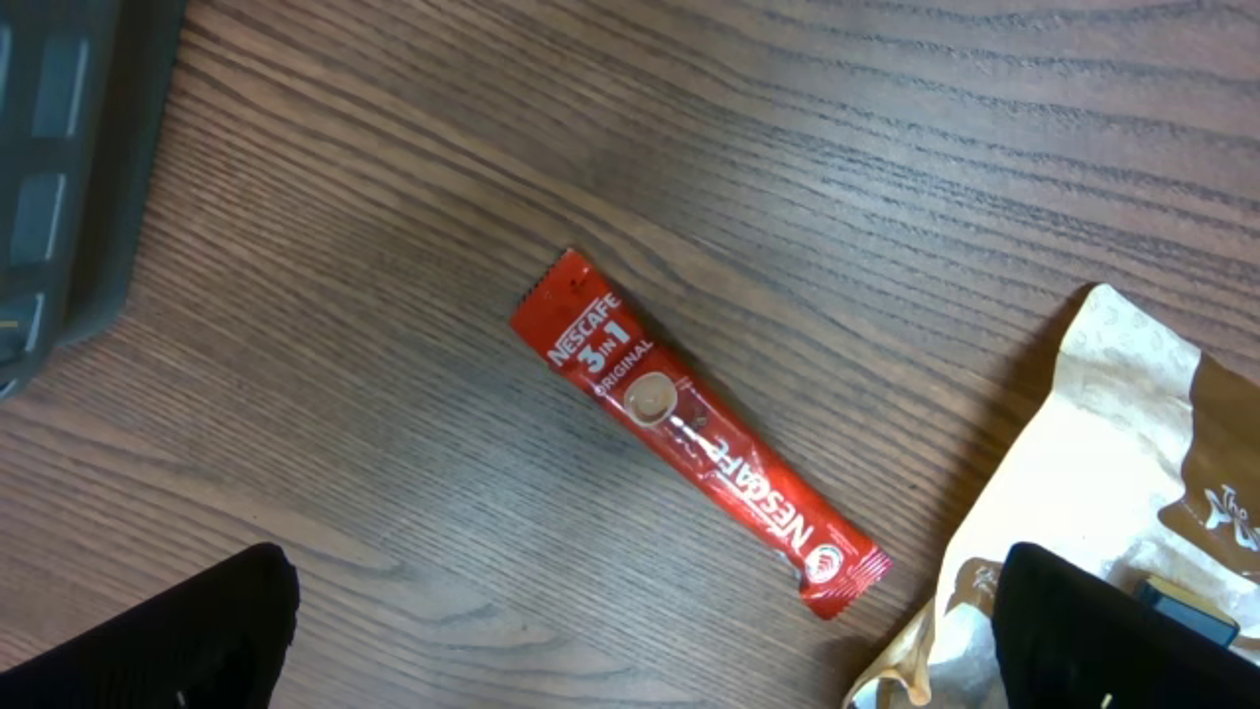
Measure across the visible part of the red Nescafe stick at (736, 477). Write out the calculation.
Real span ≈ 15.5 cm
Edges: (538, 283), (856, 595)
Span in pixels = √((856 − 538)² + (595 − 283)²) = 445 px
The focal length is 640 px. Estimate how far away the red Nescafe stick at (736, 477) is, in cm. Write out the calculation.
Depth = focal length × real span / span in pixels = 640 × 15.5 / 445 = 22.3 cm
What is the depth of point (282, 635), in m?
0.090
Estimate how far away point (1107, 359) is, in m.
0.197
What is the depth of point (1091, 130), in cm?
18.6
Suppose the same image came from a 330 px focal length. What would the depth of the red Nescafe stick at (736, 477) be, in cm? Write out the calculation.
Depth = focal length × real span / span in pixels = 330 × 15.5 / 445 = 11.5 cm
